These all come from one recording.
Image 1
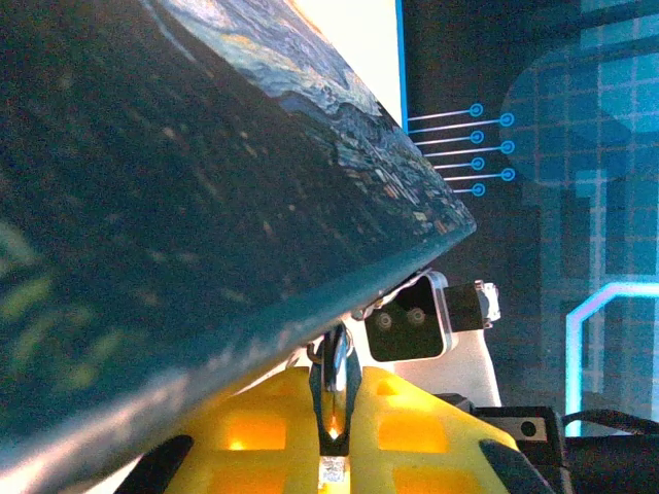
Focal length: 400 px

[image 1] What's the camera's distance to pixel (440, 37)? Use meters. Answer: 0.566 m
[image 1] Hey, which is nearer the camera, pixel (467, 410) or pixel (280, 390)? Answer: pixel (280, 390)
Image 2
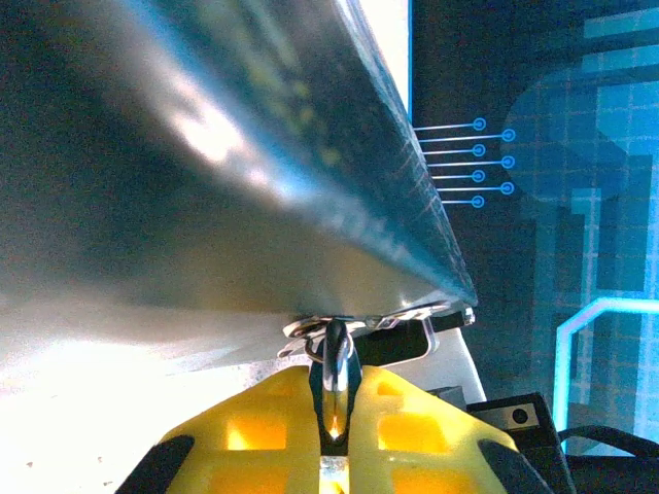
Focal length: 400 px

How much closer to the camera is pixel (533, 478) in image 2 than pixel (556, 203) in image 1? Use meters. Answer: 0.476 m
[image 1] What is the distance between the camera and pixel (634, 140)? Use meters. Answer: 0.484 m
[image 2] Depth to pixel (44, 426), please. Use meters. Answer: 0.118 m
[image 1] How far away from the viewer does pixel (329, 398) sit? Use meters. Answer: 0.075 m
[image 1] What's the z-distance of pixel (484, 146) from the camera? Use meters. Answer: 0.559 m
